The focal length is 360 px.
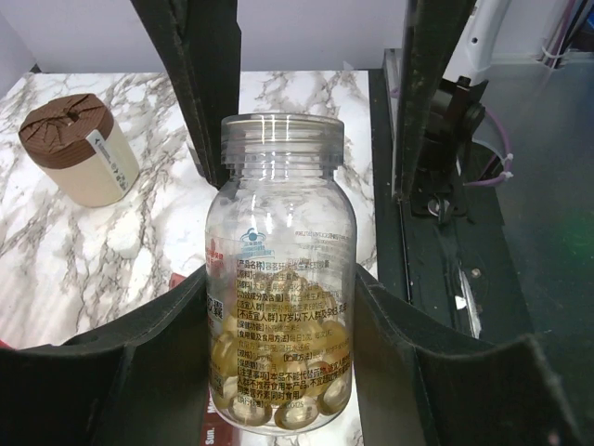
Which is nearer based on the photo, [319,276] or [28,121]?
[319,276]

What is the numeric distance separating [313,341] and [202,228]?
0.403 meters

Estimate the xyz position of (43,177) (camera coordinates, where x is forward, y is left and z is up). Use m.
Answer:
(0.560, 0.399, 0.077)

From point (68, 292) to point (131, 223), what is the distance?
11.4cm

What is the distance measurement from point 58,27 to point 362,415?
902 mm

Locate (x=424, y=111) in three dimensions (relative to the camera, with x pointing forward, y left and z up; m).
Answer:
(0.097, -0.034, 0.031)

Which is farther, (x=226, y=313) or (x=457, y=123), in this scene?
(x=457, y=123)

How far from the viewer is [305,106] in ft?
2.060

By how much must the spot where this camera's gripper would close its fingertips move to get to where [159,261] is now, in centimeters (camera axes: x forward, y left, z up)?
(30.8, 17.0, -2.4)

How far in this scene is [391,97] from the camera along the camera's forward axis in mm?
627

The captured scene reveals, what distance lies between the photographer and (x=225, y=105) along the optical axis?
0.123m

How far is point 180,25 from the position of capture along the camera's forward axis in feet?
0.316

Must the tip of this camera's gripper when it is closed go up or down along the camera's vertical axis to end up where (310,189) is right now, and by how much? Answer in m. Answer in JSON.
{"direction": "up", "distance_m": 0.030}

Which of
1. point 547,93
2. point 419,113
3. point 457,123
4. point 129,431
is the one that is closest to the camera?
point 129,431

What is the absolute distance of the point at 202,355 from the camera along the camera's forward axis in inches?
4.66

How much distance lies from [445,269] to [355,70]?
48.2 cm

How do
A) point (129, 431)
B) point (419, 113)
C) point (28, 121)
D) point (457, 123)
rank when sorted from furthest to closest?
point (28, 121) > point (457, 123) > point (419, 113) > point (129, 431)

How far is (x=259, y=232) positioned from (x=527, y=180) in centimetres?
51.7

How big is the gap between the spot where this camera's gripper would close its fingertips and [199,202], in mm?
390

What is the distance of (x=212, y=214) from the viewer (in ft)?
0.368

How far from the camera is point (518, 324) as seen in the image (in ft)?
1.252

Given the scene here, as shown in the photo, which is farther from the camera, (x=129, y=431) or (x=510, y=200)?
(x=510, y=200)

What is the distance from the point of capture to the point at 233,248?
104 millimetres

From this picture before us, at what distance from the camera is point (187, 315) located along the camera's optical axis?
0.337 ft

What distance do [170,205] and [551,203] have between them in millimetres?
514

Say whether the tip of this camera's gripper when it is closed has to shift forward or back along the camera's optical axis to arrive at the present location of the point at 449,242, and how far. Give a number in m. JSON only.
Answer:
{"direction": "forward", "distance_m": 0.298}

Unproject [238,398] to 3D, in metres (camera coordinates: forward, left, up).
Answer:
(0.107, 0.018, -0.051)
